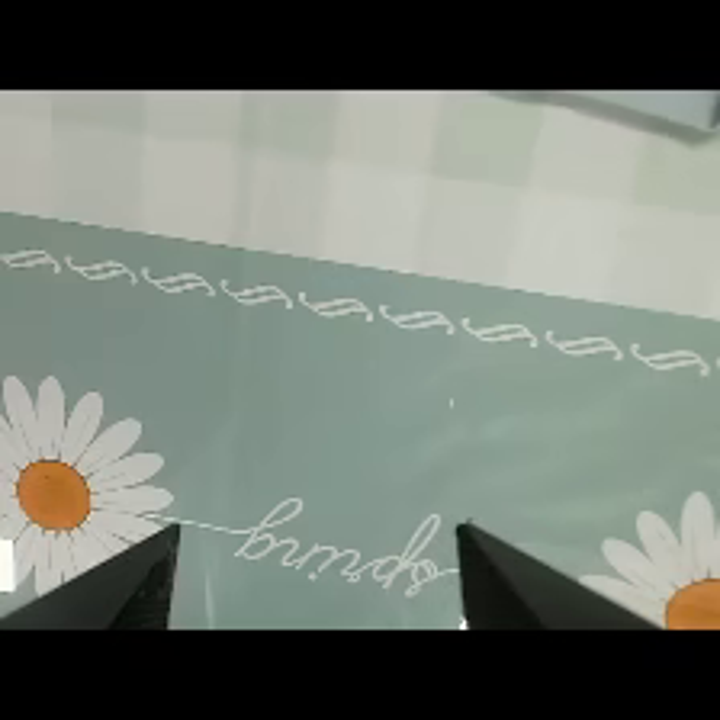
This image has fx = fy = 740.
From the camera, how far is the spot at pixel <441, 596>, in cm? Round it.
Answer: I'd estimate 35 centimetres.
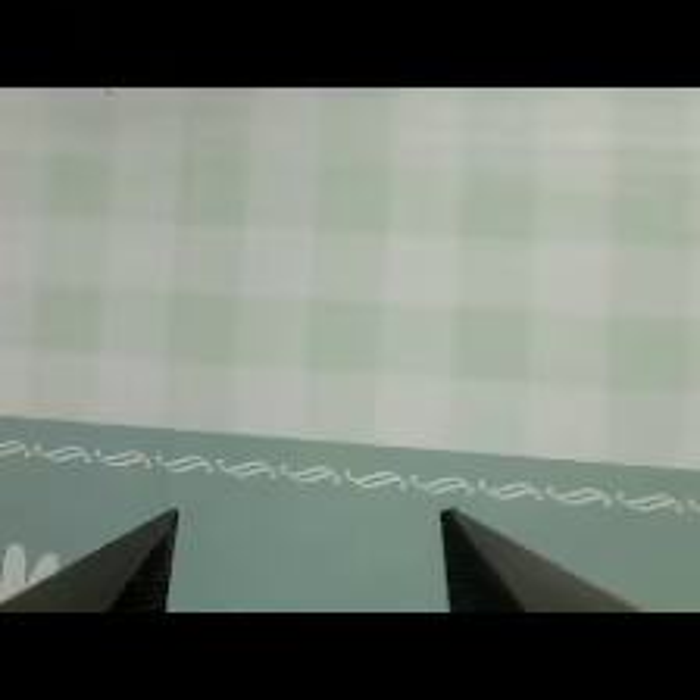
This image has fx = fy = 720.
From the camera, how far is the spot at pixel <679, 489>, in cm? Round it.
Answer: I'd estimate 36 centimetres.
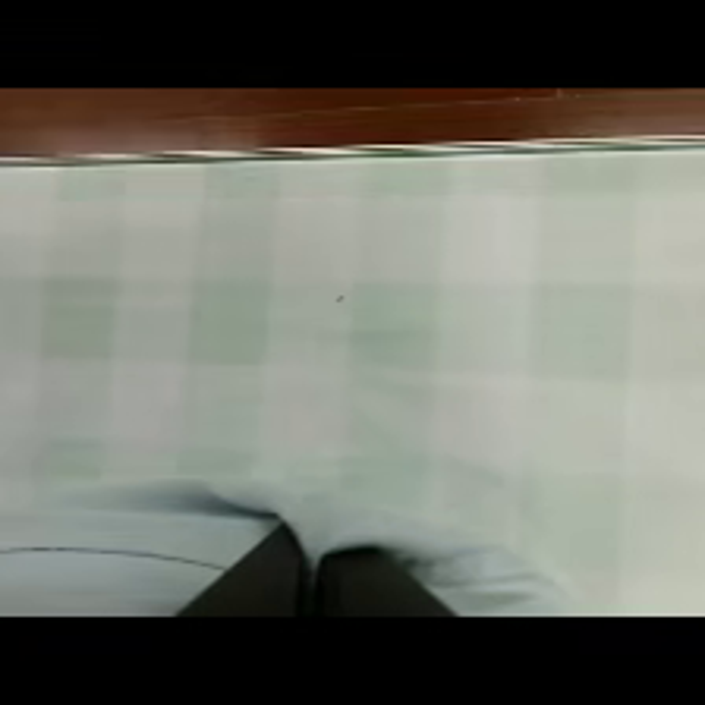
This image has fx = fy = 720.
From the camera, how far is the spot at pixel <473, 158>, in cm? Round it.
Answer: I'd estimate 32 centimetres.
